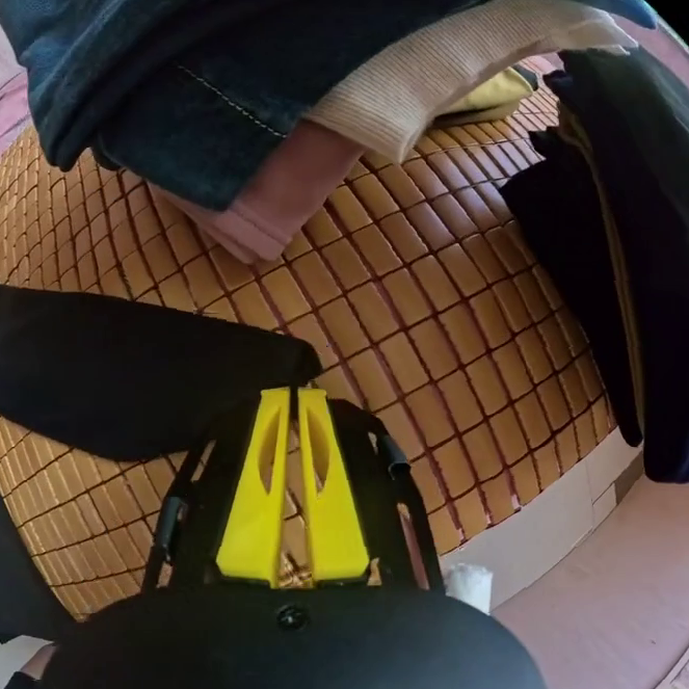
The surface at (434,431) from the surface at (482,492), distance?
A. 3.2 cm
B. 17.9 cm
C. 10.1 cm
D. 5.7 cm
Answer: D.
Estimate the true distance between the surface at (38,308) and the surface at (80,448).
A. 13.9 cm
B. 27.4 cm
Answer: A.
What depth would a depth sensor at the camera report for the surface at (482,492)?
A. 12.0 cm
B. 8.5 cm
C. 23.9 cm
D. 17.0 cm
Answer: D.
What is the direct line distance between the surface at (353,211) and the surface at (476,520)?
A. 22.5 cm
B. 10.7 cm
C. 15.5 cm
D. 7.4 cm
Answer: A.
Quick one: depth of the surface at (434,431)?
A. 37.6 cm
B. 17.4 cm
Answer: B.
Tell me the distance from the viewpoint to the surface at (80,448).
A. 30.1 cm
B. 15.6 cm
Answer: B.
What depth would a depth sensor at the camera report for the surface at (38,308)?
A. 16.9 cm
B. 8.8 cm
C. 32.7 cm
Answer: A.
